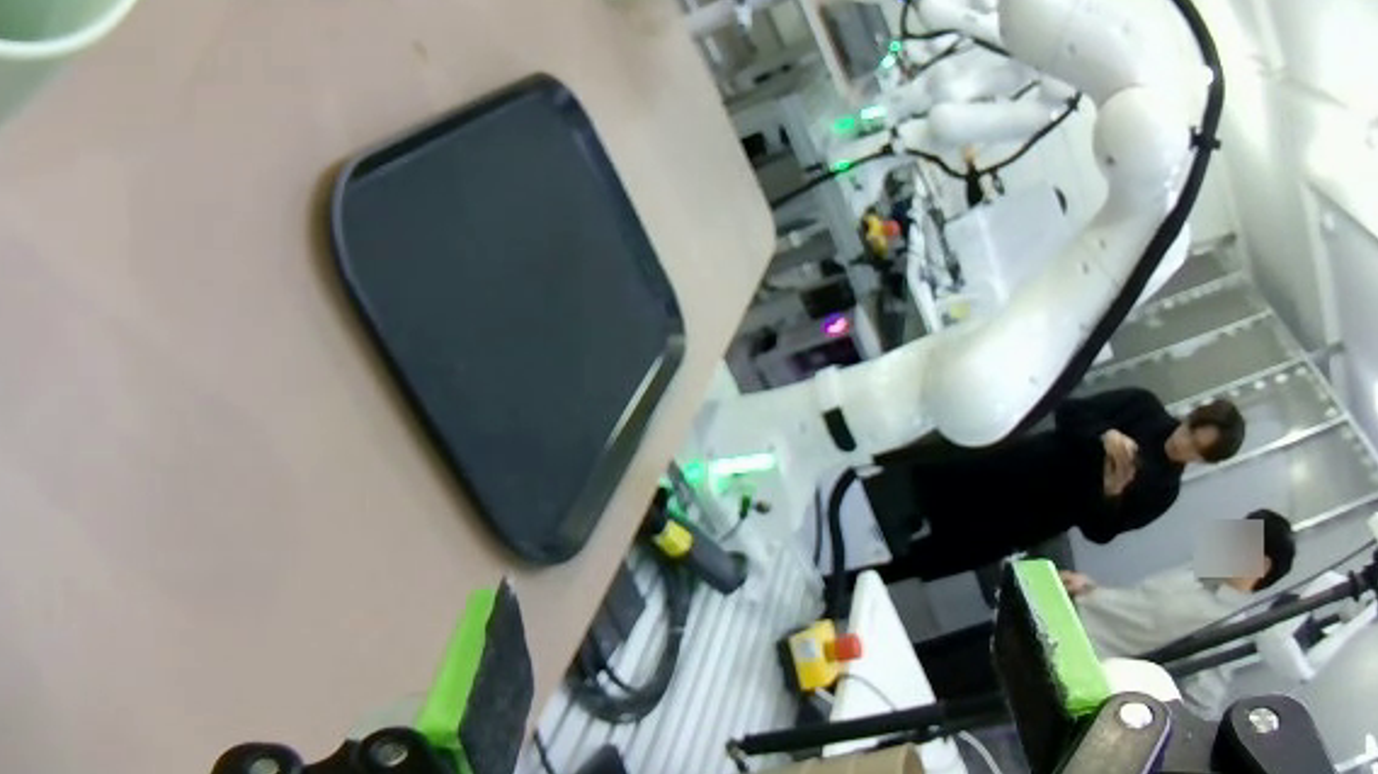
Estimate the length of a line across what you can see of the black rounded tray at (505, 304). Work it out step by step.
Actual size: about 26.6 cm
Opposite edges: (427, 124), (612, 495)
Size in the image = sqrt((612 - 427)^2 + (495 - 124)^2) = 415 px
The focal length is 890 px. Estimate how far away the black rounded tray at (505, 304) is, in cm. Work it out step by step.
Distance from the camera = focal length * actual size / size in the image = 890 * 26.6 / 415 = 57.0 cm
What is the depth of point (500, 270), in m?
0.562
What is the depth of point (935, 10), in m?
2.256
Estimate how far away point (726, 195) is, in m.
1.006
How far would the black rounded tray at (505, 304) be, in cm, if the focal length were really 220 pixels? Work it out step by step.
Distance from the camera = focal length * actual size / size in the image = 220 * 26.6 / 415 = 14.1 cm
